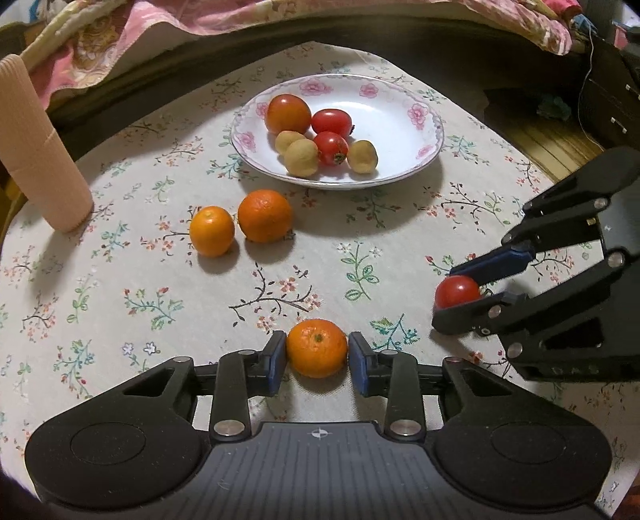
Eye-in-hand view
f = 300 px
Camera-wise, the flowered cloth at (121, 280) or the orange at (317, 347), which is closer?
the orange
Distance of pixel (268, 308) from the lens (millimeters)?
182 millimeters
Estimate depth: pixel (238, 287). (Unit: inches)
7.5 inches
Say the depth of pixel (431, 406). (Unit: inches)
5.9 inches
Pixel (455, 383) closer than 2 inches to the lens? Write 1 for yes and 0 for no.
0
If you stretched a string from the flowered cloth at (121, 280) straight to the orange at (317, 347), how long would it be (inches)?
6.3 inches
